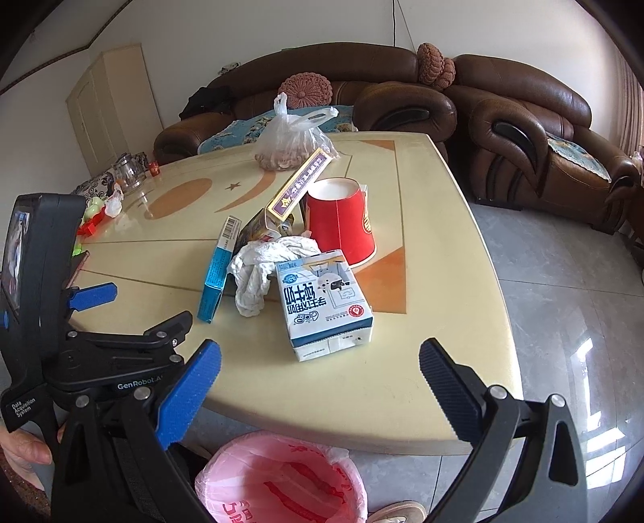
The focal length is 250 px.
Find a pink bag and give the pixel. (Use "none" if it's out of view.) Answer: (282, 479)
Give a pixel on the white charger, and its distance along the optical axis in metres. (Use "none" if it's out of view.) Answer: none
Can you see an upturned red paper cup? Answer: Yep
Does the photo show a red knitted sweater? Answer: Nope
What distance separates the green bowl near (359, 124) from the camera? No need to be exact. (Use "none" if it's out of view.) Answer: none
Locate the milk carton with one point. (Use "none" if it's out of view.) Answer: (322, 298)
